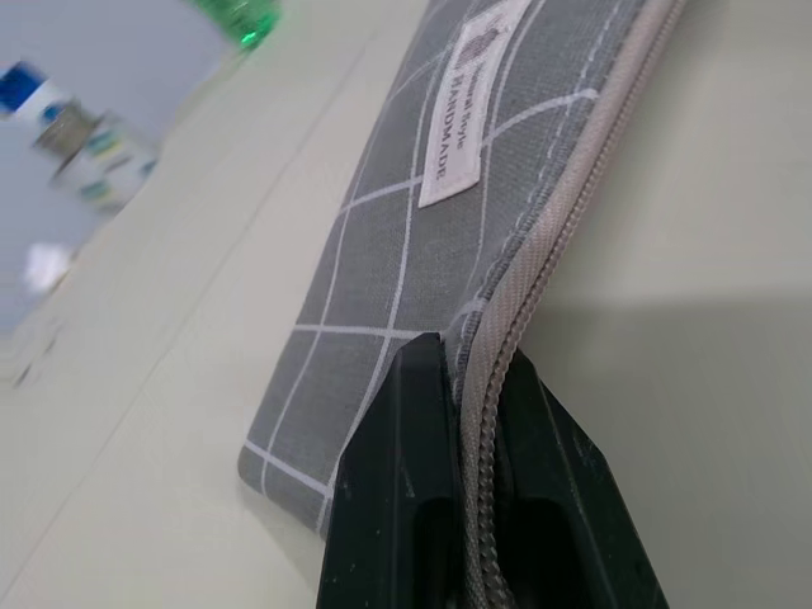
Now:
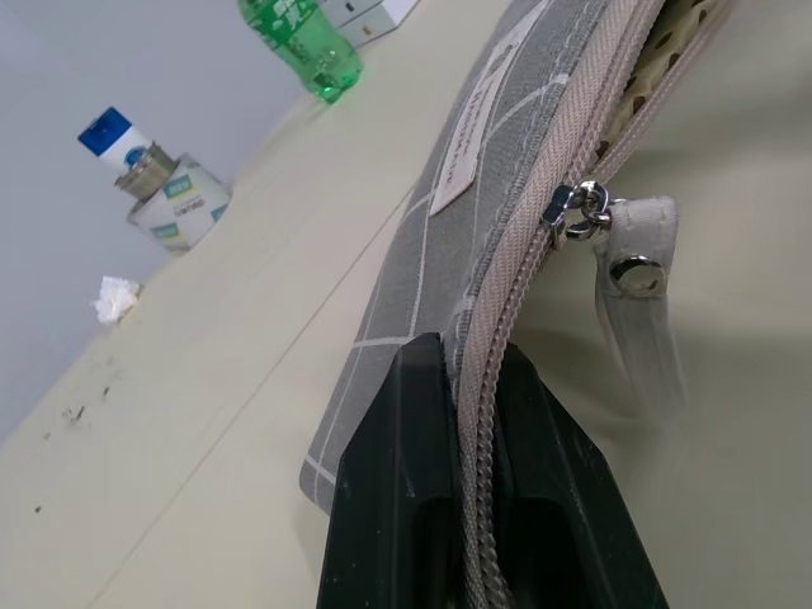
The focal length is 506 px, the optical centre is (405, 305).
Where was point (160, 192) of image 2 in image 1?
[85, 148]
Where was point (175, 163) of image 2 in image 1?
[98, 119]
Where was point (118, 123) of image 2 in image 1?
[33, 76]
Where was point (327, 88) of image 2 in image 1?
[248, 35]
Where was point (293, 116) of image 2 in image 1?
[215, 70]
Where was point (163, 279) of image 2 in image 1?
[98, 239]
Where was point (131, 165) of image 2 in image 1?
[52, 119]
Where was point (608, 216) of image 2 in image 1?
moved
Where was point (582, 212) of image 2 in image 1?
moved
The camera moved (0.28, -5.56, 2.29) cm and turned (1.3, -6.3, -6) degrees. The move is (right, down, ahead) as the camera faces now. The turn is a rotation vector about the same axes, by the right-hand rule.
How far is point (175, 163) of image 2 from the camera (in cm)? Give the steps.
Same point in image 1: (98, 119)
Lens distortion: small
Corrected for the turn = (98, 119) rotated by (-1.3, 6.3, 6) degrees = (190, 115)
Shift in y = 115 − 163 = -48 px
Pixels from centre = 115 − 305 = -190 px
Depth = (focal length × move down − pixels from centre × move ahead) ÷ shift = (506 × (-5.56) − (-190) × 2.29) ÷ (-48) = (-2813.36 − (-435.1)) ÷ (-48) = -2378.26 ÷ (-48) = 49.5 cm
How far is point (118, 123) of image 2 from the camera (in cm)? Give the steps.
Same point in image 1: (33, 76)
Lens distortion: small
Corrected for the turn = (33, 76) rotated by (-1.3, 6.3, 6) degrees = (138, 73)
Shift in y = 73 − 123 = -50 px
Pixels from centre = 73 − 305 = -232 px
Depth = (focal length × move down − pixels from centre × move ahead) ÷ shift = (506 × (-5.56) − (-232) × 2.29) ÷ (-50) = (-2813.36 − (-531.28)) ÷ (-50) = -2282.08 ÷ (-50) = 45.6 cm
